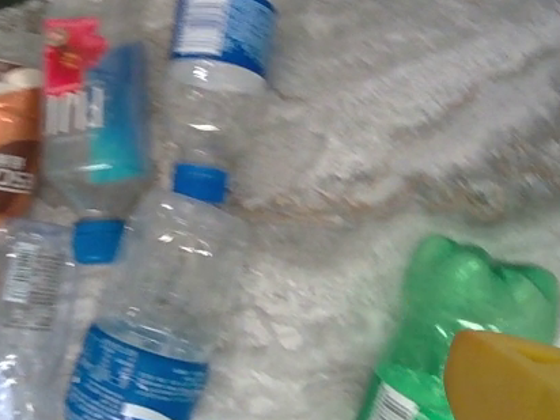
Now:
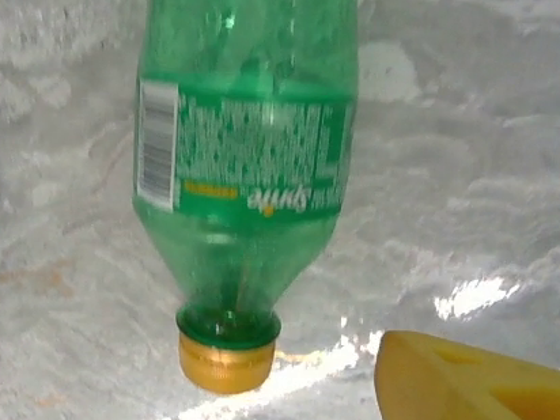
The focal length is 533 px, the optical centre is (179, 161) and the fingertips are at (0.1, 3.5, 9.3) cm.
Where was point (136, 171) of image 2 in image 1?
out of view
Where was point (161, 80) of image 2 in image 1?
[403, 394]
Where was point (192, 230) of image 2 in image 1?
out of view
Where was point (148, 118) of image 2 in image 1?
[385, 411]
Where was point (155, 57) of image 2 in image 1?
[398, 375]
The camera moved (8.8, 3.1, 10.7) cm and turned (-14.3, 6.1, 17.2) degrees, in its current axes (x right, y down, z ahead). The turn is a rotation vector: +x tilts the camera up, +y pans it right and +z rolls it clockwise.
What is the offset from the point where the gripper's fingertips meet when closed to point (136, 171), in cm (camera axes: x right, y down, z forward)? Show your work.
In image 1: out of view, so can't triangulate
Estimated depth ≈ 14.6 cm
Right of the camera = (x - centre x) × depth / focal length = (136 - 179) × 14.6 / 533 = -1.2 cm
Down from the camera = (y - centre y) × depth / focal length = (171 - 161) × 14.6 / 533 = 0.3 cm
From the fingertips = (right, down, depth) - fingertips = (-1.2, 0.3, 14.6) - (0.1, 3.5, 9.3) = (-1.3, -3.2, 5.3) cm
Between the fingers? no
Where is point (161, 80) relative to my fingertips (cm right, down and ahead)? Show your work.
In image 1: (403, 394)
Lens distortion: small
Corrected for the turn = (403, 394) rotated by (14.3, -6.1, -17.2) degrees = (363, 185)
Parallax in x = 363 - 161 = 202 px
Pixels from centre = 363 - 179 = 184 px
Depth = (focal length × move right - pixels from centre × move ahead) / parallax = (533 × 8.8 - 184 × 10.7) / 202 = (4690.4 - 1968.8) / 202 = 2721.6 / 202 = 13.5 cm
Right of the camera = (x - centre x) × depth / focal length = (161 - 179) × 13.5 / 533 = -0.5 cm
Down from the camera = (y - centre y) × depth / focal length = (80 - 161) × 13.5 / 533 = -2.1 cm
From the fingertips = (right, down, depth) - fingertips = (-0.5, -2.1, 13.5) - (0.1, 3.5, 9.3) = (-0.6, -5.6, 4.2) cm
Between the fingers? no
